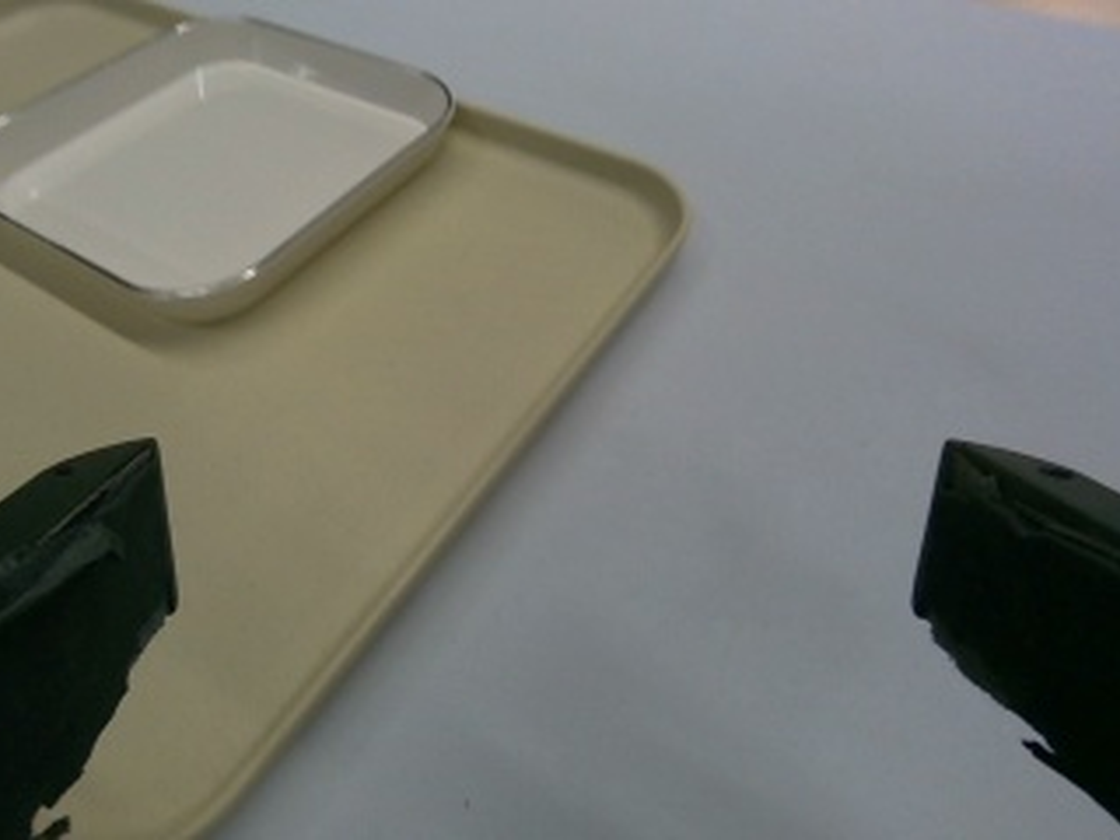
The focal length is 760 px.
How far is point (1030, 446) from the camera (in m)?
0.209
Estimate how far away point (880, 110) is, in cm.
31.5
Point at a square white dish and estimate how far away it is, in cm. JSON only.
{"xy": [190, 166], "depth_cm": 30.2}
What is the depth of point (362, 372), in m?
0.231
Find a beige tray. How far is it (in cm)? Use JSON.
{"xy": [337, 411], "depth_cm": 22.1}
